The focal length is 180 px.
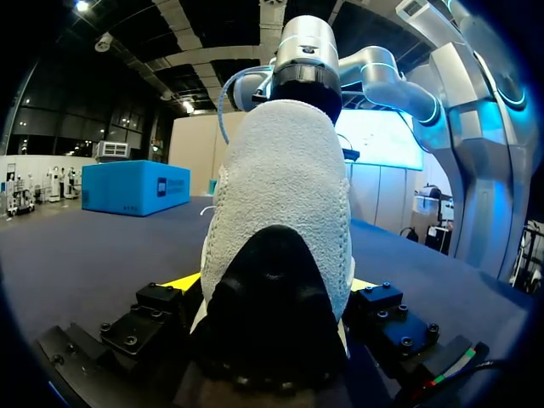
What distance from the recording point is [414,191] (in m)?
2.27

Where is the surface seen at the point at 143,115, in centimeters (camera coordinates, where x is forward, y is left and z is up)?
(430.3, 428.4, 312.2)

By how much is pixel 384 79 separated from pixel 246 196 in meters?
0.53

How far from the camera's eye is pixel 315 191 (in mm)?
69

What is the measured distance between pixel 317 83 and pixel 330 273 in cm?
13.7

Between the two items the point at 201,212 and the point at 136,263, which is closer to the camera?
the point at 136,263

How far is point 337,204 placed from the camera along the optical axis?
0.228ft

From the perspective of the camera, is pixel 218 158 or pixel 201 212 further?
pixel 218 158

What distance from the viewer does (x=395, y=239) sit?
1.083ft

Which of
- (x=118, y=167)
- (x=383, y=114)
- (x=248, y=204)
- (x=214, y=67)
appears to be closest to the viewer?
(x=248, y=204)

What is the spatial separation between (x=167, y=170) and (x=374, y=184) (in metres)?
2.54

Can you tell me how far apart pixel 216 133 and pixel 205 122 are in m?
0.27

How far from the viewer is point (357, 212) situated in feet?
7.72

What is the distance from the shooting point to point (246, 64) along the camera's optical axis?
383.2 centimetres

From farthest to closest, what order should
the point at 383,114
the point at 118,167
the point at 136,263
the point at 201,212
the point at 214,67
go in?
the point at 214,67
the point at 383,114
the point at 201,212
the point at 118,167
the point at 136,263

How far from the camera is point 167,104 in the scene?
4.77 metres

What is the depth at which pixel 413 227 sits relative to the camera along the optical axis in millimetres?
2218

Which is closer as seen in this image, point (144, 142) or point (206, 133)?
point (206, 133)

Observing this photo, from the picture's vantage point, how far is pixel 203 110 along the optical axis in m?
5.29

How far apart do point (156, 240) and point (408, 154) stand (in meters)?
2.12

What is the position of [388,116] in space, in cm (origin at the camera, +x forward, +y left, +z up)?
(148.2, -130.6, 100.9)

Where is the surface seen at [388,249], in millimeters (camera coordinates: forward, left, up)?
(267, -212, -74)
